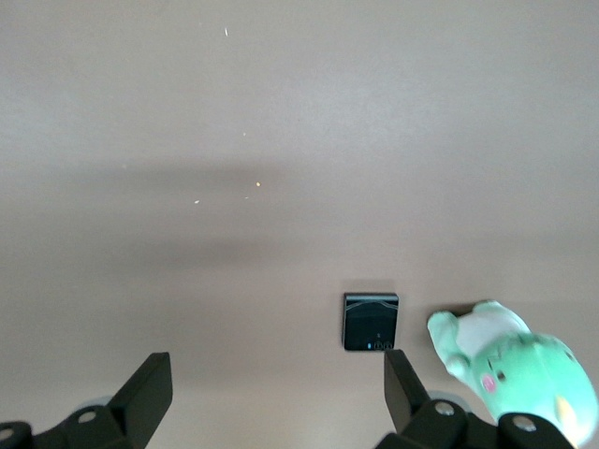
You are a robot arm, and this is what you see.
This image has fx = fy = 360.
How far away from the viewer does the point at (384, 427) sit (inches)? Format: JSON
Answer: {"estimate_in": 21.1}
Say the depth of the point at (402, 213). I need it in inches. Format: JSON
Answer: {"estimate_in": 18.1}
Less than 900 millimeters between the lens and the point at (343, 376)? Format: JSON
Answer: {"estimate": true}
